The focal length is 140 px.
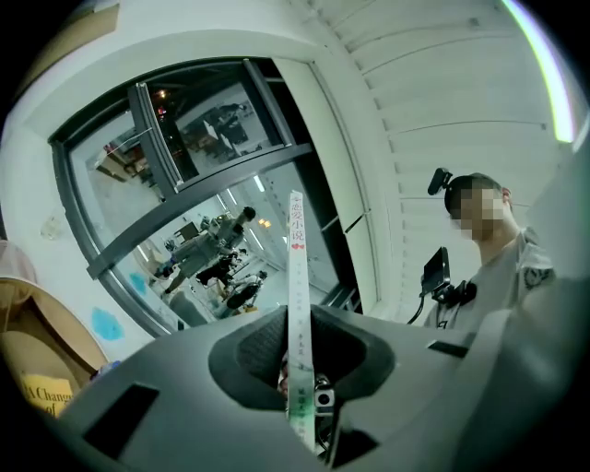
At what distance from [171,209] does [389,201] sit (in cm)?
174.8

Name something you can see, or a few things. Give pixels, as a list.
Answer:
- yellow book (41, 394)

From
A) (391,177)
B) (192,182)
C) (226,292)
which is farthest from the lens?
(226,292)

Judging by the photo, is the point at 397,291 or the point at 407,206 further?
the point at 397,291

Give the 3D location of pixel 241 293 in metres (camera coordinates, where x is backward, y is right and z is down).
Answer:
(-2.964, -1.204, 1.291)

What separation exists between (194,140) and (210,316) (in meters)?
2.998

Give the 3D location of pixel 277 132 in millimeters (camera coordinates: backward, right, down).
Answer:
(-800, -109, -721)

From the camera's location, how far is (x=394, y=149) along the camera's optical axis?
106.5 cm

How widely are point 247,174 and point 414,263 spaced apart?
2.192 metres

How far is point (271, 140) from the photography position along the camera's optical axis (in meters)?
0.807

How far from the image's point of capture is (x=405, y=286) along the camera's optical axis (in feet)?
5.952

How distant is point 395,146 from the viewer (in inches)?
40.48

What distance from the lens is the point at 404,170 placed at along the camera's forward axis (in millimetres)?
1104

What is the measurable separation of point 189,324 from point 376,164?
90.91 inches

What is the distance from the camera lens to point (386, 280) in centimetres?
171.6

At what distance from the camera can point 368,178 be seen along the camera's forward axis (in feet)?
3.942

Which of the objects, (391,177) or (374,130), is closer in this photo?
(374,130)

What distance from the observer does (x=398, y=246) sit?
5.009 feet
